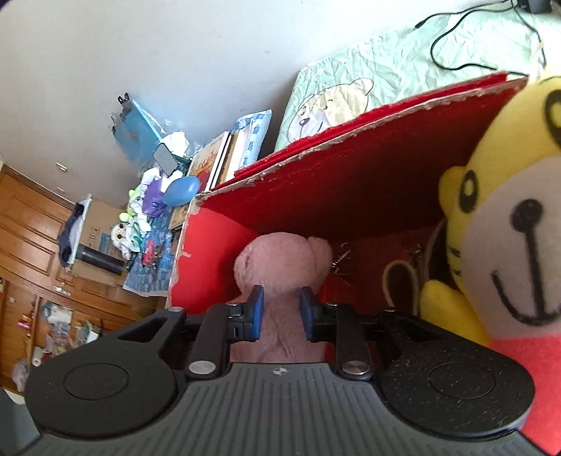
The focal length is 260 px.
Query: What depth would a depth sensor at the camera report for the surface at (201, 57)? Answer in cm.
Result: 49.3
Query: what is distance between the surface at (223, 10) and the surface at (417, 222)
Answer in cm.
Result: 51.6
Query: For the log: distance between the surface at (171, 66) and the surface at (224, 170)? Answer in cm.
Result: 33.4
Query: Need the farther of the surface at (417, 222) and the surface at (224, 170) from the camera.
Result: surface at (224, 170)
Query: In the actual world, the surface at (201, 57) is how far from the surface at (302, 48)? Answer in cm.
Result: 23.7
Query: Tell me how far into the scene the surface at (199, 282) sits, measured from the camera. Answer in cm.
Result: 20.5
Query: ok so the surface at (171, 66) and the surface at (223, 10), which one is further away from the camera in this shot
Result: surface at (171, 66)
